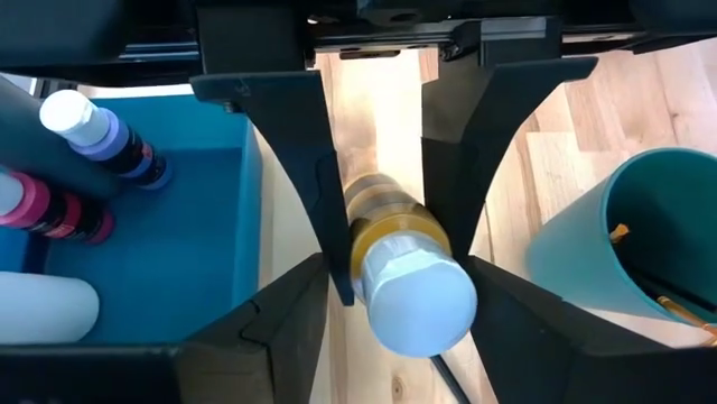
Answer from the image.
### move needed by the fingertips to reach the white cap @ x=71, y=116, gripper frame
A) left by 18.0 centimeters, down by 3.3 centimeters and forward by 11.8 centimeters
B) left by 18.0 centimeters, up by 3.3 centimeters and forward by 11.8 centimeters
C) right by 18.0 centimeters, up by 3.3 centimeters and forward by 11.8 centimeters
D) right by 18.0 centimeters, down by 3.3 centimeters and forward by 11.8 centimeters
B)

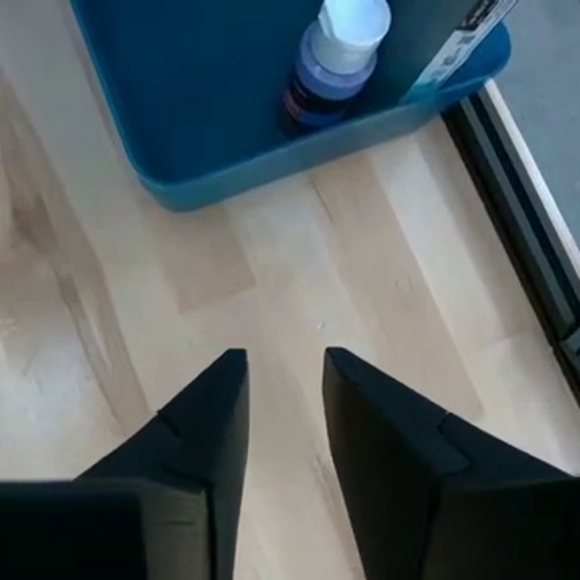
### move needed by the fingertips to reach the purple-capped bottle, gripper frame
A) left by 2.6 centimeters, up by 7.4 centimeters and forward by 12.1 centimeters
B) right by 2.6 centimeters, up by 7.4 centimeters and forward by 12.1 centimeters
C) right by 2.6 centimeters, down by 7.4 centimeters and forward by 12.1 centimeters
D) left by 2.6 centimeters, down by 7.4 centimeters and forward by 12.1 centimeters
B)

